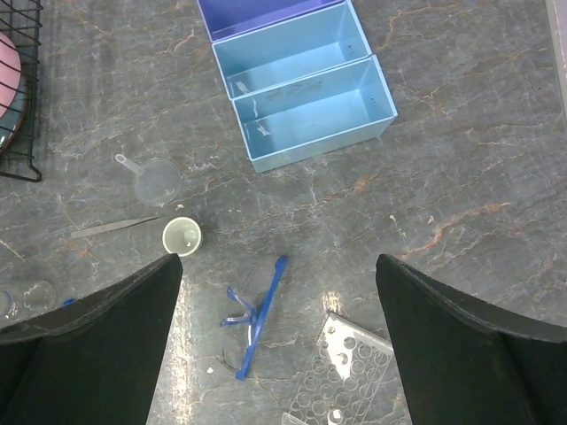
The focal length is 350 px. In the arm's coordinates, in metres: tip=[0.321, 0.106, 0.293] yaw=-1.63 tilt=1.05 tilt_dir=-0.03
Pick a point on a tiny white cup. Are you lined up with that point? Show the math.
Tiny white cup: pixel (182, 235)
Going straight down, the gripper lands at: (291, 271)
Gap right in the image ≈ -0.130 m
Gap up in the image ≈ 0.042 m
Image right, in the arm's axes = (cos(yaw), sin(yaw)) = (cos(-1.63), sin(-1.63)) = (-0.059, -0.998)
Image up, in the arm's axes = (-sin(yaw), cos(yaw)) = (0.998, -0.059)
Move = gap right × image right + gap up × image up = -0.130 × (-0.059, -0.998) + 0.042 × (0.998, -0.059) = (0.050, 0.127) m
New position = tip + move = (0.321, 0.106) + (0.050, 0.127) = (0.371, 0.233) m
Length of the move = √(0.050² + 0.127²) = 0.136 m
Lined up (within 0.02 m)? 0.136 ≥ 0.02, so no
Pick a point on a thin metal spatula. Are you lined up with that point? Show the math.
Thin metal spatula: pixel (115, 227)
Going straight down, the gripper lands at: (291, 271)
Gap right in the image ≈ -0.223 m
Gap up in the image ≈ 0.057 m
Image right, in the arm's axes = (cos(yaw), sin(yaw)) = (cos(-1.63), sin(-1.63)) = (-0.059, -0.998)
Image up, in the arm's axes = (-sin(yaw), cos(yaw)) = (0.998, -0.059)
Move = gap right × image right + gap up × image up = -0.223 × (-0.059, -0.998) + 0.057 × (0.998, -0.059) = (0.070, 0.219) m
New position = tip + move = (0.321, 0.106) + (0.070, 0.219) = (0.391, 0.325) m
Length of the move = √(0.070² + 0.219²) = 0.230 m
Lined up (within 0.02 m)? 0.230 ≥ 0.02, so no
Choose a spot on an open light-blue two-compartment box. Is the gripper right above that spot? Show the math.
Open light-blue two-compartment box: pixel (301, 84)
Going straight down, the gripper lands at: (291, 271)
Gap right in the image ≈ 0.016 m
Gap up in the image ≈ 0.211 m
Image right, in the arm's axes = (cos(yaw), sin(yaw)) = (cos(-1.63), sin(-1.63)) = (-0.059, -0.998)
Image up, in the arm's axes = (-sin(yaw), cos(yaw)) = (0.998, -0.059)
Move = gap right × image right + gap up × image up = 0.016 × (-0.059, -0.998) + 0.211 × (0.998, -0.059) = (0.210, -0.028) m
New position = tip + move = (0.321, 0.106) + (0.210, -0.028) = (0.531, 0.078) m
Length of the move = √(0.210² + (-0.028)²) = 0.212 m
Lined up (within 0.02 m)? 0.212 ≥ 0.02, so no
